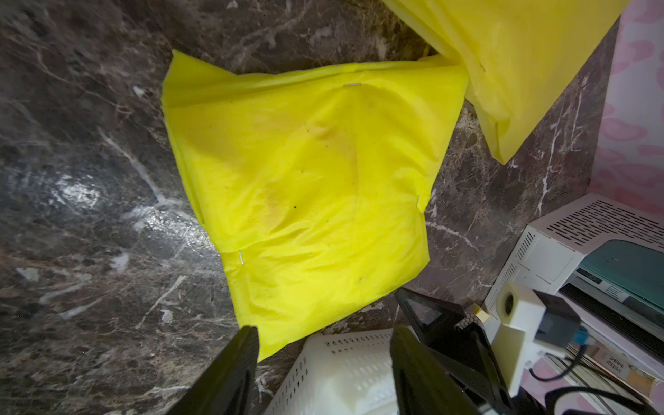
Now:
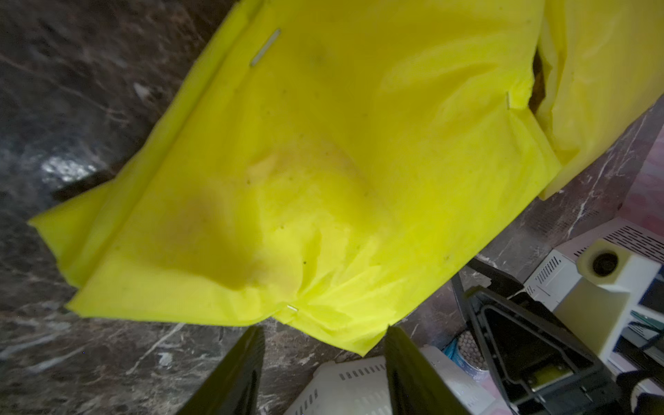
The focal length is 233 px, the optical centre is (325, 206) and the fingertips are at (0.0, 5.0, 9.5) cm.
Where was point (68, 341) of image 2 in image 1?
[90, 291]
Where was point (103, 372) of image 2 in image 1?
[117, 324]
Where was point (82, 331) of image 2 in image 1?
[100, 282]
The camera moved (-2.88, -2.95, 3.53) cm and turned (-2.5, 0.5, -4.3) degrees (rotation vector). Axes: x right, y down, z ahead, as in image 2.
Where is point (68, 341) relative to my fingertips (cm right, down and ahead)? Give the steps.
Same point in image 1: (90, 291)
Lens distortion: small
Without the rotation = (90, 291) rotated by (2.5, -0.5, 4.3) degrees = (84, 263)
Disparity in y = 263 − 341 = -78 px
Pixels from centre = 263 − 206 = 57 px
Depth = (focal length × move down − pixels from centre × move ahead) / disparity = (233 × (-2.95) − 57 × 3.53) / (-78) = (-687.35 − 201.21) / (-78) = -888.56 / (-78) = 11.4 cm
Right of the camera ≈ -12.7 cm
Down from the camera ≈ 6.2 cm
Offset = (right, down, depth) − fingertips = (-12.7, 6.2, 11.4) − (0.0, 5.0, 9.5) = (-12.7, 1.2, 1.9) cm
If I closed now, would that point be between the fingertips? no
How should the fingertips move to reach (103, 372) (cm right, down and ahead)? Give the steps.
Same point in image 1: (117, 324)
Lens distortion: small
Without the rotation = (117, 324) rotated by (2.5, -0.5, 4.3) degrees = (110, 297)
Disparity in y = 297 − 372 = -75 px
Pixels from centre = 297 − 206 = 91 px
Depth = (focal length × move down − pixels from centre × move ahead) / disparity = (233 × (-2.95) − 91 × 3.53) / (-75) = (-687.35 − 321.23) / (-75) = -1008.58 / (-75) = 13.4 cm
Right of the camera ≈ -12.8 cm
Down from the camera ≈ 9.0 cm
Offset = (right, down, depth) − fingertips = (-12.8, 9.0, 13.4) − (0.0, 5.0, 9.5) = (-12.8, 4.0, 3.9) cm
If I closed now, would that point be between the fingertips? no
